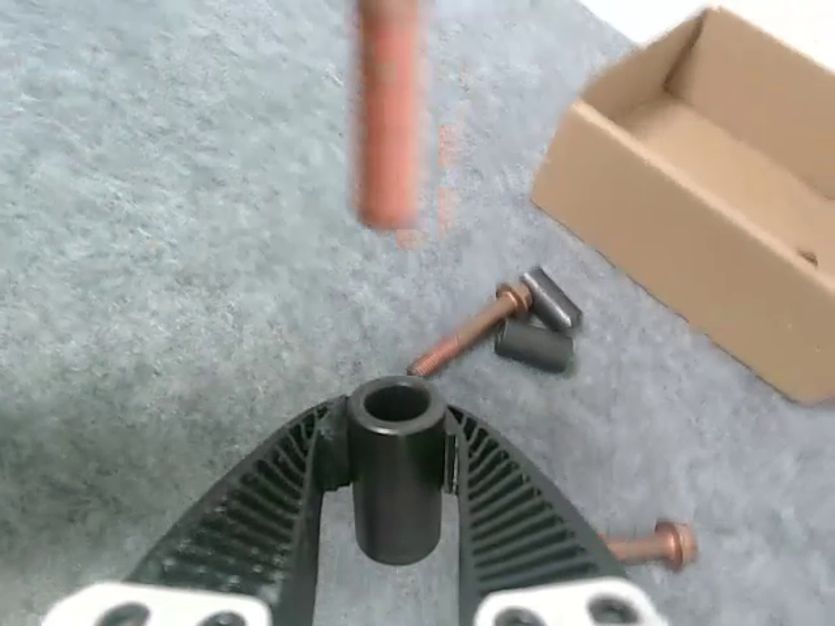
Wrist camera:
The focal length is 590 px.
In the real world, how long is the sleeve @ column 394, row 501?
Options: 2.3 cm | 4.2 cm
4.2 cm
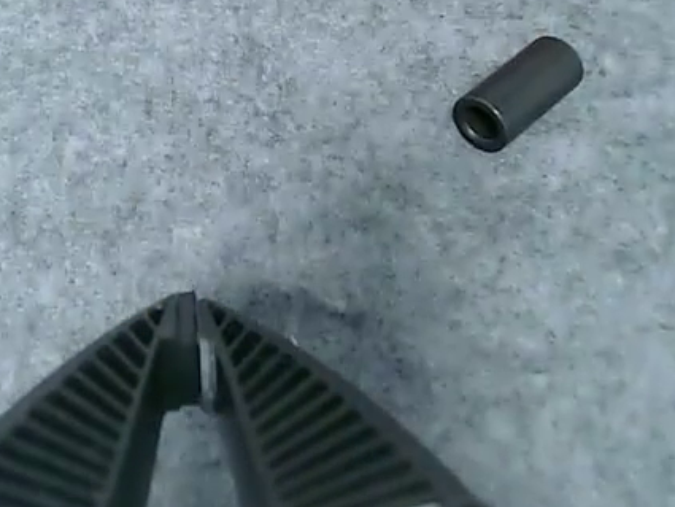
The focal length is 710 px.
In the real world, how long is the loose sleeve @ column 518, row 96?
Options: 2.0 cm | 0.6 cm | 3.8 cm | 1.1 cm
3.8 cm
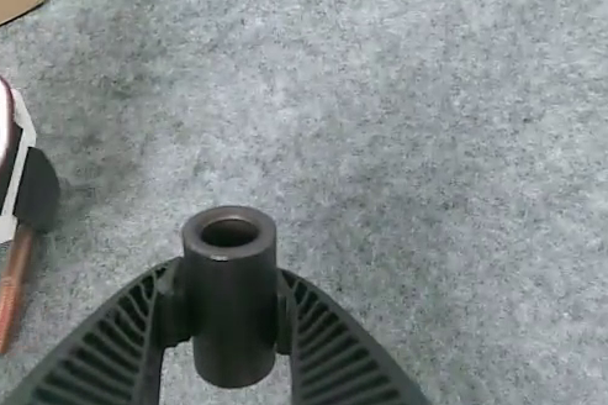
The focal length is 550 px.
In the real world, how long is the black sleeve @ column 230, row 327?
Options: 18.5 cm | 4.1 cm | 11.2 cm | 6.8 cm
4.1 cm
